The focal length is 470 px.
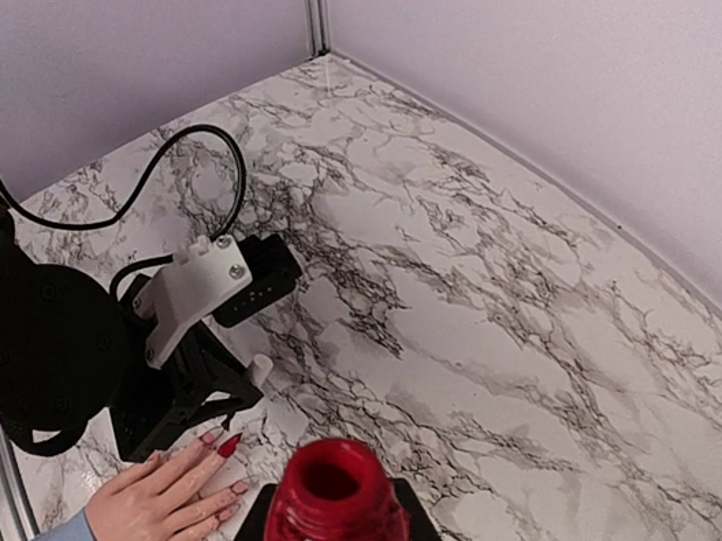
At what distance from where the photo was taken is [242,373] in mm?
312

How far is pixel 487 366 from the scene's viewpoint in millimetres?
429

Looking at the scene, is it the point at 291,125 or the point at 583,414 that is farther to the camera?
the point at 291,125

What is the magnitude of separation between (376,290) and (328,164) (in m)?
0.22

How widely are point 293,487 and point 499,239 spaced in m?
0.51

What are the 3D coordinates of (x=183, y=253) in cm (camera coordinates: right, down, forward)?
(-9.4, -0.9, 23.8)

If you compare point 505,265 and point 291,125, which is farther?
point 291,125

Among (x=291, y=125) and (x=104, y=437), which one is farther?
(x=291, y=125)

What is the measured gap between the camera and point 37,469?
0.35 metres

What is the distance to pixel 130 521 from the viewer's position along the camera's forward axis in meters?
0.31

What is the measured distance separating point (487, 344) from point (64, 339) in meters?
0.38

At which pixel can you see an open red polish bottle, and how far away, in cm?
(332,512), 4.7 cm

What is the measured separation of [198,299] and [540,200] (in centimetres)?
47.2

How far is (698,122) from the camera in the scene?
401mm

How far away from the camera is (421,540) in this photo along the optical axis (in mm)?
71

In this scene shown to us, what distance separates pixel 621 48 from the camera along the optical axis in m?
0.43

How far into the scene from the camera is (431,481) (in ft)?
1.19

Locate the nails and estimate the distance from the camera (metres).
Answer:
(227, 443), 0.358 metres

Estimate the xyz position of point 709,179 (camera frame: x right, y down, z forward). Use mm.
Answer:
(388, -98, 420)
